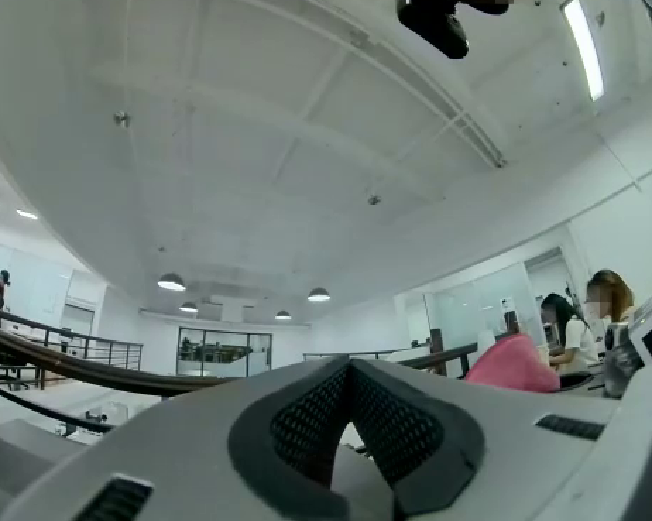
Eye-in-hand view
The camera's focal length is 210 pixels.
Report the depth value at point x=390, y=137.
a: 93 centimeters
b: 415 centimeters
c: 252 centimeters
d: 153 centimeters
c
Point x=236, y=328 is how far from the camera?
a: 673 centimeters
b: 380 centimeters
c: 215 centimeters
d: 121 centimeters
a
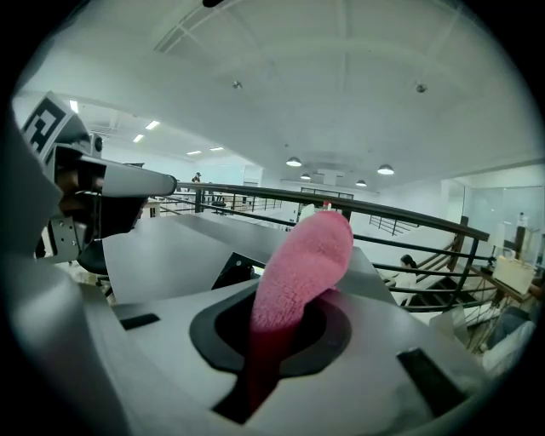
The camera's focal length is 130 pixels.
Report the depth value at point x=199, y=208.
a: 482 centimeters
b: 137 centimeters
c: 257 centimeters
b
Point x=180, y=107 is how far from the camera?
a: 191 centimeters
b: 318 centimeters
a
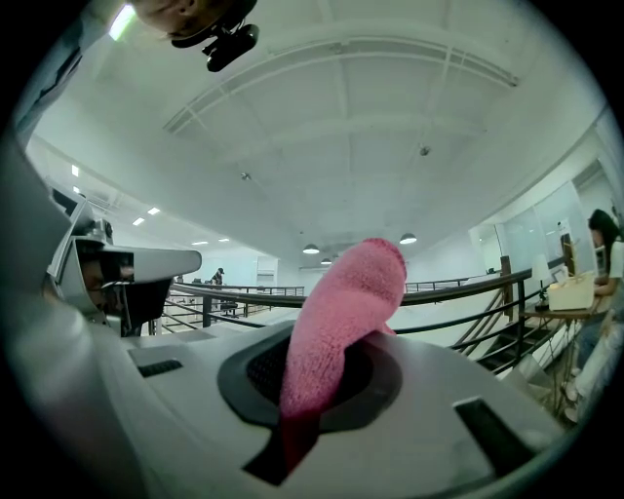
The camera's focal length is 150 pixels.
Report the depth value at point x=365, y=196.
a: 407 centimeters
b: 732 centimeters
a
Point x=378, y=217 is how far from the camera?
a: 515 centimeters
b: 1249 centimeters
c: 331 centimeters
d: 802 centimeters
a
